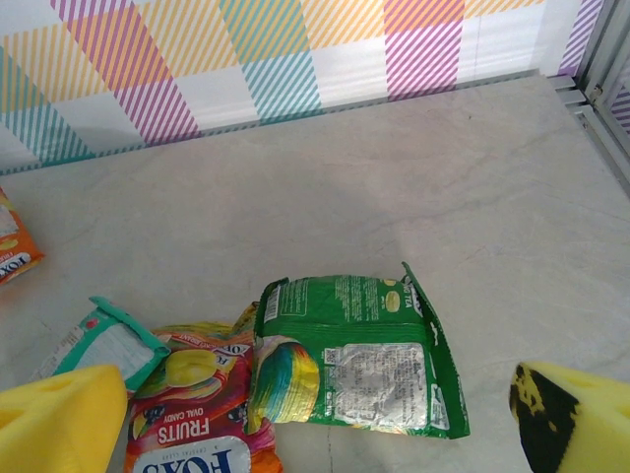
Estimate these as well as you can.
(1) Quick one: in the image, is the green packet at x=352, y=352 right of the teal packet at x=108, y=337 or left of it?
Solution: right
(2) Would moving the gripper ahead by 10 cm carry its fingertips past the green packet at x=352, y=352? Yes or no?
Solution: no
